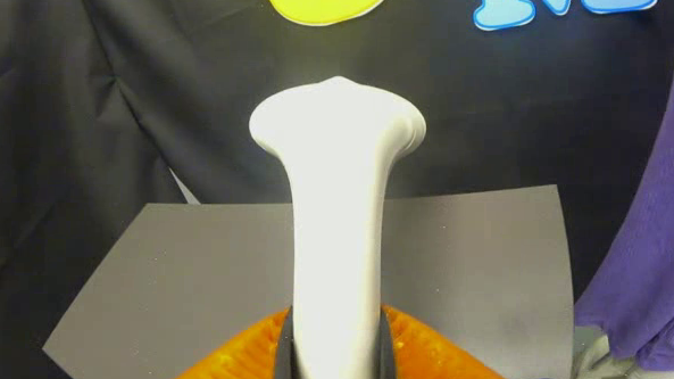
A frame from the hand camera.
The distance of the black booth wall at (71, 105) from the spot at (59, 166) is about 7.0 in.
Between the black booth wall at (71, 105) and the spot at (571, 337), the one lying at greater depth is the black booth wall at (71, 105).
In this image, the depth of the spot at (607, 207) is roughly 27.8 in.
From the spot at (552, 263) to the grey board at (468, 264) it is 2.5 in.
